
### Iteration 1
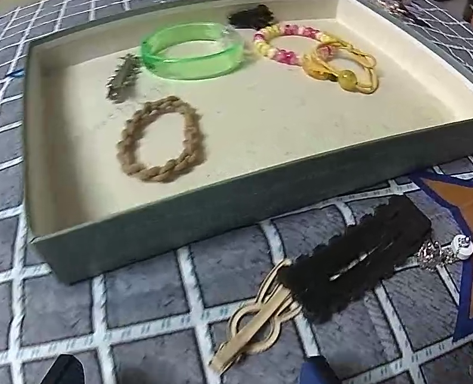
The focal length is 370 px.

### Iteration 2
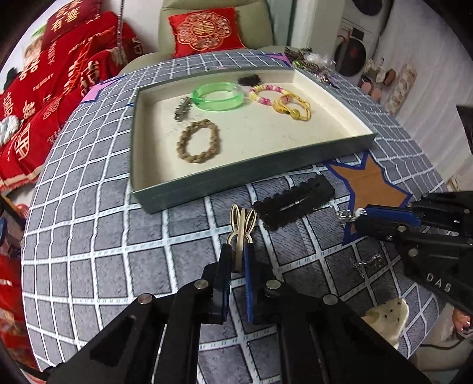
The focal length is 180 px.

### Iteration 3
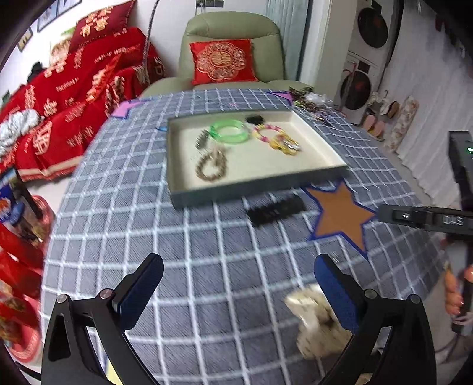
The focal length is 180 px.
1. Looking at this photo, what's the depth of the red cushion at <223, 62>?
The red cushion at <223, 62> is at a depth of 35.2 inches.
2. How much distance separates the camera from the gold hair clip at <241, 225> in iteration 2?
Relative to the camera, the gold hair clip at <241, 225> in iteration 2 sits at a depth of 5.6 inches.
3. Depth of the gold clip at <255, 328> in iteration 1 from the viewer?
The gold clip at <255, 328> in iteration 1 lies at roughly 5.2 inches from the camera.
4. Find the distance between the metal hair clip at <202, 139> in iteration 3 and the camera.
The metal hair clip at <202, 139> in iteration 3 appears at a camera distance of 12.4 inches.
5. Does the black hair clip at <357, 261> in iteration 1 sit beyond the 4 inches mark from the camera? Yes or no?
yes
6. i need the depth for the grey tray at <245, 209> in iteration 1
The depth at the grey tray at <245, 209> in iteration 1 is 6.1 inches.
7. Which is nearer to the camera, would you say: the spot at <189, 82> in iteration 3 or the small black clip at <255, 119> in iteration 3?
Between the spot at <189, 82> in iteration 3 and the small black clip at <255, 119> in iteration 3, the one that comes first in depth is the small black clip at <255, 119> in iteration 3.
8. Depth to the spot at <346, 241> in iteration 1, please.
Seen from the camera, the spot at <346, 241> in iteration 1 lies at a depth of 6.1 inches.
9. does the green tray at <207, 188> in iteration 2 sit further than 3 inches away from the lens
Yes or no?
yes
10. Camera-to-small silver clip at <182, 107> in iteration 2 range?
The distance from the camera to the small silver clip at <182, 107> in iteration 2 comes out to 8.5 inches.
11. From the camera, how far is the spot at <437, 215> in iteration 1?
The spot at <437, 215> in iteration 1 is at a depth of 6.9 inches.
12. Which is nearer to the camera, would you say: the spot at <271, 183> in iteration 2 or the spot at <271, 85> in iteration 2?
Looking at the spot at <271, 183> in iteration 2 and the spot at <271, 85> in iteration 2, the camera sits closer to the spot at <271, 183> in iteration 2.
